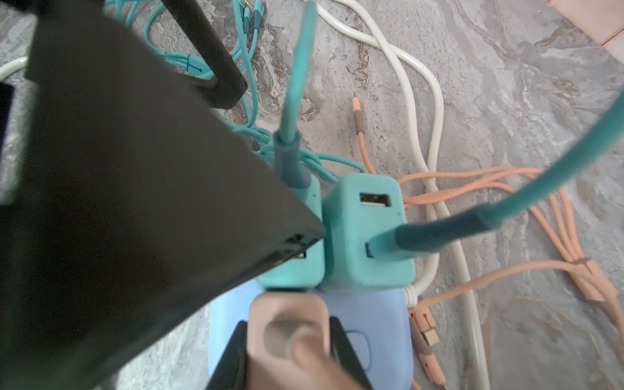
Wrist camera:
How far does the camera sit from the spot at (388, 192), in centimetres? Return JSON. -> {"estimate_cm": 10.1}
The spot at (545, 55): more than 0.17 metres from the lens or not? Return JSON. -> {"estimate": true}
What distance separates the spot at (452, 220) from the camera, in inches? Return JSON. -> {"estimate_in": 2.5}
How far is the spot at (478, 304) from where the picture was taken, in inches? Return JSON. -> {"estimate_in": 6.7}
